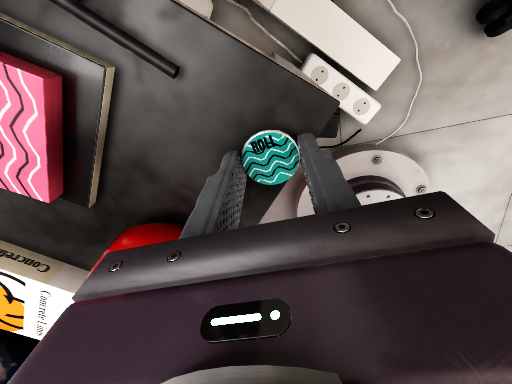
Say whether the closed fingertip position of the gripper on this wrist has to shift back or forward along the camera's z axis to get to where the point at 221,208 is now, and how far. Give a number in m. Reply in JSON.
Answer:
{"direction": "back", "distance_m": 0.066}

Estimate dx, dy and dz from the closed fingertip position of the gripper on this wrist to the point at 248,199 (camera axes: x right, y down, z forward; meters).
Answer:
(-0.017, 0.032, 0.026)

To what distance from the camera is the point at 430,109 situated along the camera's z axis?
58.8 centimetres

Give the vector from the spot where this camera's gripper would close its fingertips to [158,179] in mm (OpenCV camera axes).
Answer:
(-92, 15, 21)

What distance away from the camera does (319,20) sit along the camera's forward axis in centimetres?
47.9

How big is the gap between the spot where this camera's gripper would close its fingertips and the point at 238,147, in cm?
2.6

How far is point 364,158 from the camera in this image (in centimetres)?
61.1

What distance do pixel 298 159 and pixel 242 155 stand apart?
4.1 centimetres

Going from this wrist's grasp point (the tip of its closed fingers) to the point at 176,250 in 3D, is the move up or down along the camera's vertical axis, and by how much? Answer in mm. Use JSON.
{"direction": "down", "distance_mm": 44}

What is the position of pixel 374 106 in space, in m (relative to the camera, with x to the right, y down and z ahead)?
(0.266, -0.192, 0.553)

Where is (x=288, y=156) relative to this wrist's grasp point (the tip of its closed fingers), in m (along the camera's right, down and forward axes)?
(0.012, 0.000, -0.007)

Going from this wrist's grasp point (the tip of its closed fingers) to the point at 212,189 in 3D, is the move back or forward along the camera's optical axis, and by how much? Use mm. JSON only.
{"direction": "back", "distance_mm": 50}

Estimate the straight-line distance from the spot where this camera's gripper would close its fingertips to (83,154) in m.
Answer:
0.140

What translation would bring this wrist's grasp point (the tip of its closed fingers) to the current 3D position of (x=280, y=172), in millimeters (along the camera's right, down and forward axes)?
(7, 11, 0)

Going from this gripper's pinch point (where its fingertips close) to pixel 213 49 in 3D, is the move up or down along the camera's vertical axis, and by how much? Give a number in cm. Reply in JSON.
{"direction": "up", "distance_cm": 6.4}

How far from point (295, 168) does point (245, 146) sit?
40 mm

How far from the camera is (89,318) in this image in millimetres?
62

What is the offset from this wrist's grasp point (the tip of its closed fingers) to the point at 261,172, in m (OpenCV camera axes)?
(-0.007, 0.011, 0.001)

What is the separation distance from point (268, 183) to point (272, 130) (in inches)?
1.60

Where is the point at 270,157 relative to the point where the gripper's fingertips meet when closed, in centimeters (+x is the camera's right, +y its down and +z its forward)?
(0.0, 0.1, -0.6)
